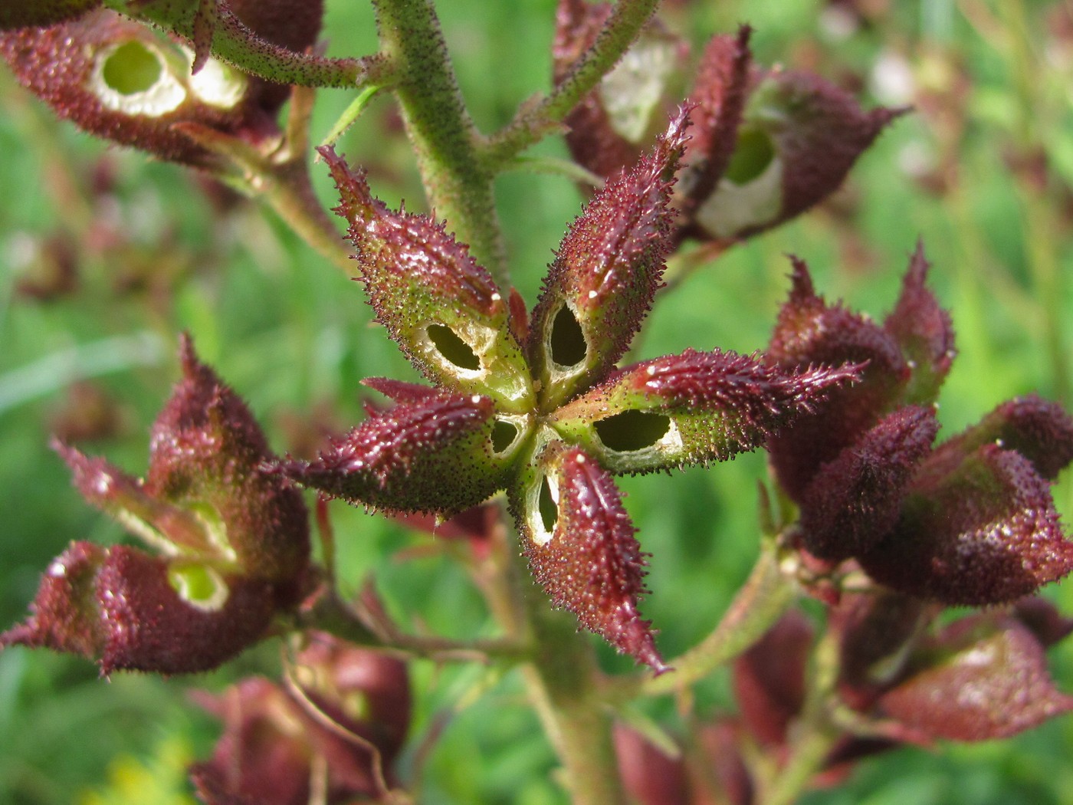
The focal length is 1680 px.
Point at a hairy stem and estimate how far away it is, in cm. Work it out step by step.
Pixel: (727, 631)
Edge pixels: (611, 700), (785, 577)
Size in pixels = sqrt((785 - 611)**2 + (700 - 577)**2) = 213 px
True size ~ 1.0 cm
Depth = focal length * true size / size in pixels = 1680 * 1.0 / 213 = 7.9 cm
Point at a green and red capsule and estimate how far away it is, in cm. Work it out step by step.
Pixel: (549, 389)
Edge pixels: (359, 277), (750, 448)
Size in pixels = sqrt((750 - 359)**2 + (448 - 277)**2) = 427 px
True size ~ 1.6 cm
Depth = focal length * true size / size in pixels = 1680 * 1.6 / 427 = 6.3 cm
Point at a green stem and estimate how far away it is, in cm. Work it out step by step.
Pixel: (400, 642)
Edge pixels: (300, 616), (523, 655)
Size in pixels = sqrt((523 - 300)**2 + (655 - 616)**2) = 226 px
True size ~ 1.1 cm
Depth = focal length * true size / size in pixels = 1680 * 1.1 / 226 = 8.2 cm
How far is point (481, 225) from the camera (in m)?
0.074
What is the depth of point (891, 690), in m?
0.086
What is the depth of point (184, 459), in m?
0.077
